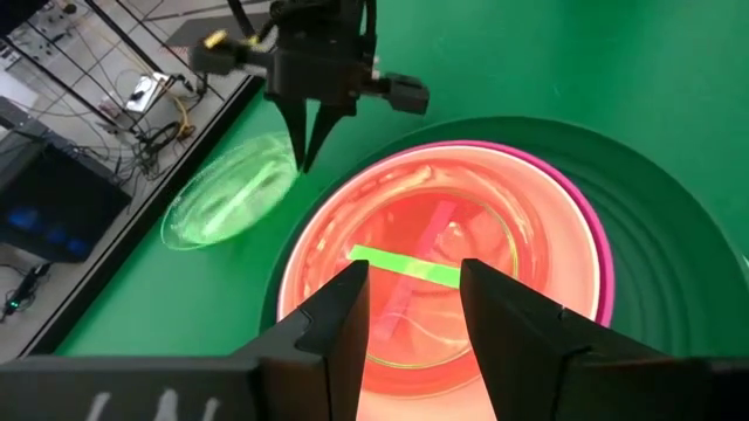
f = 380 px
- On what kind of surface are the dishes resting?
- A green tabletop.
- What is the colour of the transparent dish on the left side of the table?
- The transparent dish is green.
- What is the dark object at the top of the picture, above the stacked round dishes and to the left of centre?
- It is another robotic gripper with two pointed fingers.
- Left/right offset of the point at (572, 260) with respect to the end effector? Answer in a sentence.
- Seen from the wrist camera, the point at (572, 260) is offset from the fingertips by 85 mm to the right.
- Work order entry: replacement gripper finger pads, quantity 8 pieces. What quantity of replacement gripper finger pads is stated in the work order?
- 8 pieces.
